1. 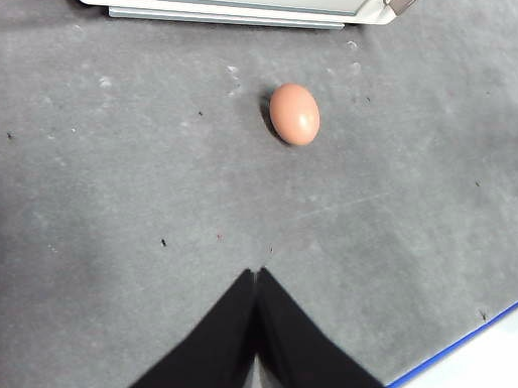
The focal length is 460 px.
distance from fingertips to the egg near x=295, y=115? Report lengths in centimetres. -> 29.1
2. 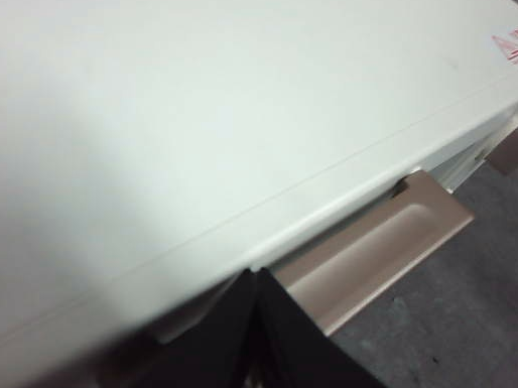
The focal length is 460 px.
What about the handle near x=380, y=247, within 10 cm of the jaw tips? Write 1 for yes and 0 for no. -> 1
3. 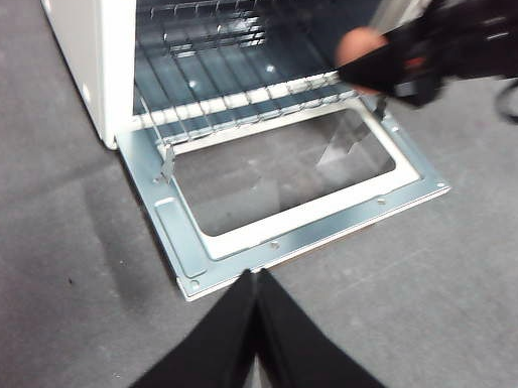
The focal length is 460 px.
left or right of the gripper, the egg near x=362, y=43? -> right
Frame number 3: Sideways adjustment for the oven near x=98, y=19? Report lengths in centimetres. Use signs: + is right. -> -10.5
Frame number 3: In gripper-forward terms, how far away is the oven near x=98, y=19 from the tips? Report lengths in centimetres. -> 21.3
